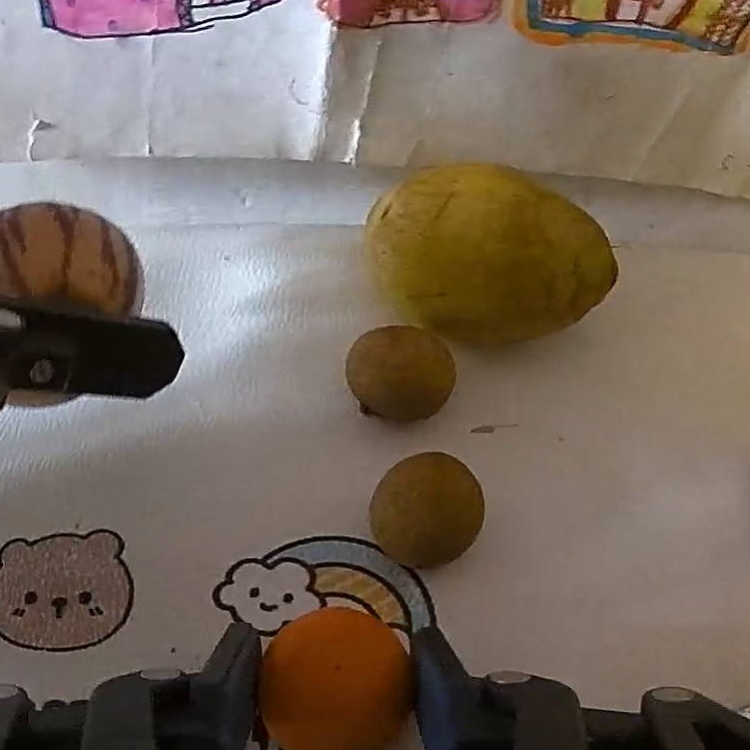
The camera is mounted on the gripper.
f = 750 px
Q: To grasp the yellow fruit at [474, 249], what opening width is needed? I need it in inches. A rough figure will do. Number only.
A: 3
